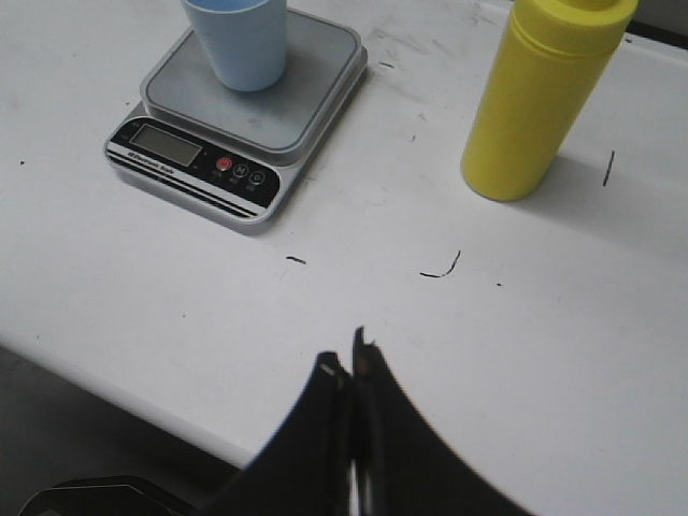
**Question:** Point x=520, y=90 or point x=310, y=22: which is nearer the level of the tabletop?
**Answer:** It's point x=310, y=22.

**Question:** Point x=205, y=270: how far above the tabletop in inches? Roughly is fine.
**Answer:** It's 0 inches up.

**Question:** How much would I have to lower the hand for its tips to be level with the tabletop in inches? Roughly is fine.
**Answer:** I'd estimate 9 inches.

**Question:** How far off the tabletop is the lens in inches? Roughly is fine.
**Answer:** It's 14 inches up.

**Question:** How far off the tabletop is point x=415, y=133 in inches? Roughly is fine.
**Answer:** It's 0 inches up.

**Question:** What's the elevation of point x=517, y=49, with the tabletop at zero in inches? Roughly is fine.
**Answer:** It's 6 inches up.

